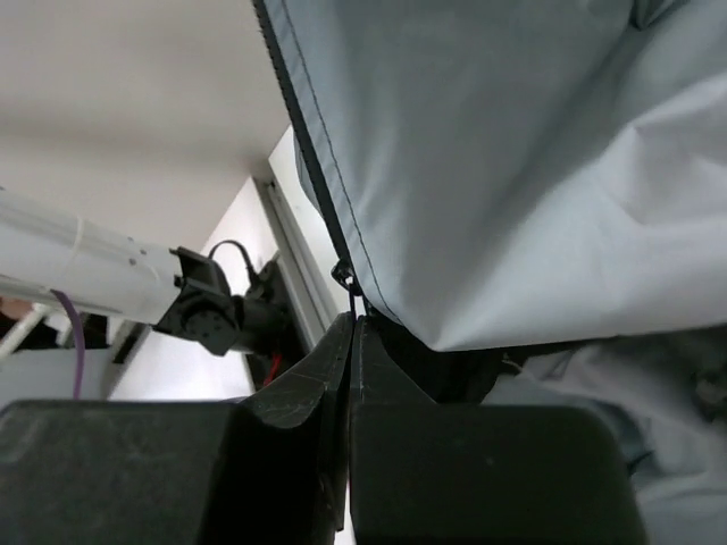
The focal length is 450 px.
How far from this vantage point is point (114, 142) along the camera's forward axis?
600mm

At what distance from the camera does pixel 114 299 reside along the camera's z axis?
381 millimetres

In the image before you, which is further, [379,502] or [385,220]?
[385,220]

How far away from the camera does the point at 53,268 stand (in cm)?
34.5

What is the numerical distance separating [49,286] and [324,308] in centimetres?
25.0

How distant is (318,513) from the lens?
0.221 ft

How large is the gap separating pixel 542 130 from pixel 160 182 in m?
0.637

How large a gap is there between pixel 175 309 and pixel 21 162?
0.351 m

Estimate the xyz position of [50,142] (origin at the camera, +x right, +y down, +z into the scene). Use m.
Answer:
(-0.415, -0.163, 0.565)

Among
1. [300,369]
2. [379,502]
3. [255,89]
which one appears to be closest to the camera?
[379,502]

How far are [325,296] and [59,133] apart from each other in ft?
1.345

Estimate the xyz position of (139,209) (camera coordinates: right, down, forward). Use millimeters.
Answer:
(-358, -91, 677)

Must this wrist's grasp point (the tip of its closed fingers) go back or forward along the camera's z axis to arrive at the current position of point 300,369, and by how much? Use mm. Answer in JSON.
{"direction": "back", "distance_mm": 52}

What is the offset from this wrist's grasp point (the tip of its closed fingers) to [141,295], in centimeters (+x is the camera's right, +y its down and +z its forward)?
(-20.0, 0.4, 24.4)

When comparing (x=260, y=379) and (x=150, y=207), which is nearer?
(x=260, y=379)

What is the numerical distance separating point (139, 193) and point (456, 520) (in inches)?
29.00

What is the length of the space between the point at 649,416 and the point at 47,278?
0.420m

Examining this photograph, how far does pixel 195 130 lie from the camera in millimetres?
636

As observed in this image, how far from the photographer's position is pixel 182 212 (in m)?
0.709

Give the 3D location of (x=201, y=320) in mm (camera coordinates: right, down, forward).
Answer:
(-168, 50, 435)

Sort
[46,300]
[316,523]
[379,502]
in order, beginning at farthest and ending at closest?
[46,300]
[316,523]
[379,502]

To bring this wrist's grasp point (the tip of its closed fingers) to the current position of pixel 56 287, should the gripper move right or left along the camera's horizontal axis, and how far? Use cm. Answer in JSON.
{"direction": "left", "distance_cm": 24.8}

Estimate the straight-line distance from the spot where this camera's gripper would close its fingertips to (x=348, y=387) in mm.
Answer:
59

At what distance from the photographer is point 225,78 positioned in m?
0.607

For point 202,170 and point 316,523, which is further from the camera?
point 202,170

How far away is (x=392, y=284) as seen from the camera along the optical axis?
0.438ft

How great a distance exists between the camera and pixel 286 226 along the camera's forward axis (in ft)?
1.989
